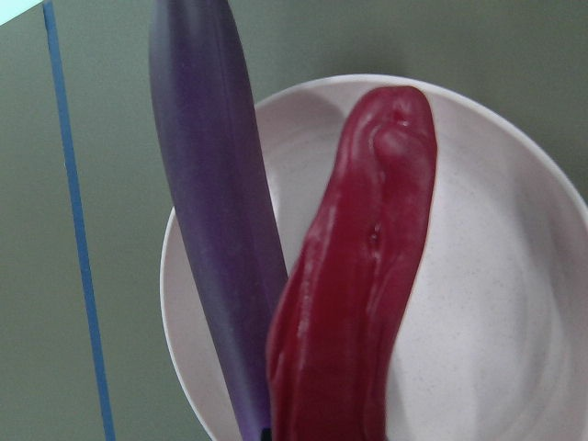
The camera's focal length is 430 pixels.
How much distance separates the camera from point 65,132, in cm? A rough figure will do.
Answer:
~30 centimeters
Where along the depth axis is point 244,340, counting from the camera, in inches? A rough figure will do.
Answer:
~7 inches
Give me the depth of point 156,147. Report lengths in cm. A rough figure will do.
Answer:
~26 centimeters
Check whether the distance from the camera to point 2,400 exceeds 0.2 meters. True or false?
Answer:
true
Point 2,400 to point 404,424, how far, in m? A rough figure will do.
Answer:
~0.35 meters
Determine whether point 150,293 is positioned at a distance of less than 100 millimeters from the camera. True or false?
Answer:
false
